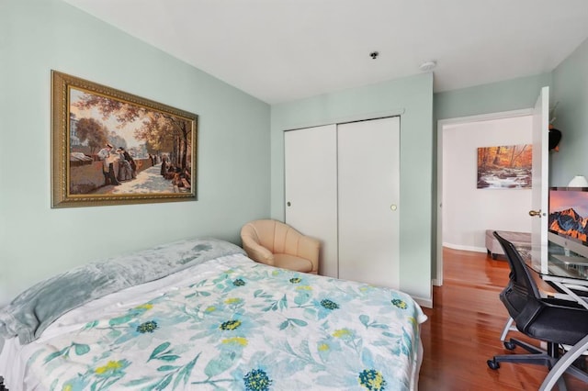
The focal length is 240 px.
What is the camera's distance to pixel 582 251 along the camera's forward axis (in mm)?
1665

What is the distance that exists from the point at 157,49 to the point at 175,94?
0.37 metres

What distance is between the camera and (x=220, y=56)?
7.11ft

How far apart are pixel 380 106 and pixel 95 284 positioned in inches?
116

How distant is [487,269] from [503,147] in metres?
2.41

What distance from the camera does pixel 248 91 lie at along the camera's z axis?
9.61ft

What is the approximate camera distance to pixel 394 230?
2676 mm

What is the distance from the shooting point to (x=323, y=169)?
3084 mm

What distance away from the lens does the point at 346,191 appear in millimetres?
2943

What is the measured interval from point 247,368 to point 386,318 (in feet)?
2.37

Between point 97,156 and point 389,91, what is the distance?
2.78 metres

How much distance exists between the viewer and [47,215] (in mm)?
1466

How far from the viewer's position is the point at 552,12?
1.63 metres

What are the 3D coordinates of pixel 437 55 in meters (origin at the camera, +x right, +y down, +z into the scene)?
(1.31, -1.27, 2.15)

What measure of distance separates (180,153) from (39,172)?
93cm

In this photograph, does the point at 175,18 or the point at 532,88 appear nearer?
the point at 175,18

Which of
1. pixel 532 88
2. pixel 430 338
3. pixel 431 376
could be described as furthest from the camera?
pixel 532 88

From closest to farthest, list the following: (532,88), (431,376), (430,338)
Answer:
(431,376) → (430,338) → (532,88)

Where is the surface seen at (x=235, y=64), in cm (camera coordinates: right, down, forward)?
(-57, -128, 231)

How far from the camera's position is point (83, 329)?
1.11 metres

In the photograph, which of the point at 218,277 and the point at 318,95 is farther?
the point at 318,95

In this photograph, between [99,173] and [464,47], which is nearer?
[99,173]

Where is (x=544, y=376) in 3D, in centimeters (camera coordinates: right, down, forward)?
(167, 121, 158)
